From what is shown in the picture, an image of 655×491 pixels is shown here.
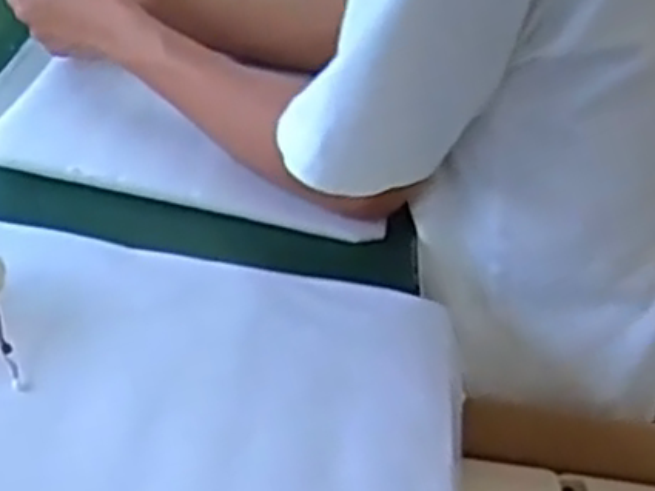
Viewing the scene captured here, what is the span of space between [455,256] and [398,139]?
142 mm

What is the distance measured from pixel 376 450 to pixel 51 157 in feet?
1.039

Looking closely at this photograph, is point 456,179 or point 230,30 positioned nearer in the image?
point 456,179

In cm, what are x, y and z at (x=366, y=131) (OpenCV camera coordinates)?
(2.2, -6.6, 61.3)

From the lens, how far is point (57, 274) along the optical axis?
1.938ft

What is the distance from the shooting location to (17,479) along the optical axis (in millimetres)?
467

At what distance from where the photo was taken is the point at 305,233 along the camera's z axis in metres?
0.705

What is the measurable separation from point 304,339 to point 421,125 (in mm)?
148

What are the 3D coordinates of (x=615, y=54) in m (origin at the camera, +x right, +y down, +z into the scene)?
(0.166, -0.111, 0.620)

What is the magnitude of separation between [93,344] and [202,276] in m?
0.100

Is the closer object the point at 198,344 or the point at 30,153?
the point at 198,344

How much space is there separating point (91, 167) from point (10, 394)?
8.99 inches

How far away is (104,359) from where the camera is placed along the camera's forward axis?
54.1cm

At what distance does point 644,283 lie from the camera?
27.86 inches

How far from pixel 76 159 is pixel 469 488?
33.9 centimetres

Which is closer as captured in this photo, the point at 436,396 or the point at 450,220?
the point at 436,396

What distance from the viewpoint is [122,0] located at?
770 millimetres

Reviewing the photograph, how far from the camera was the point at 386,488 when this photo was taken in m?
0.508

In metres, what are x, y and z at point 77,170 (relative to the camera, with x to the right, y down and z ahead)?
(-0.168, -0.051, 0.698)

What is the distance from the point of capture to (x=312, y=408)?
54.7 centimetres

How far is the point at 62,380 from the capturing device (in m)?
0.523

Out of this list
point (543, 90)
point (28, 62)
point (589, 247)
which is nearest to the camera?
point (543, 90)

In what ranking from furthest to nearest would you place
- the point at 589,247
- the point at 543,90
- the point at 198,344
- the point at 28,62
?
the point at 28,62 → the point at 589,247 → the point at 543,90 → the point at 198,344
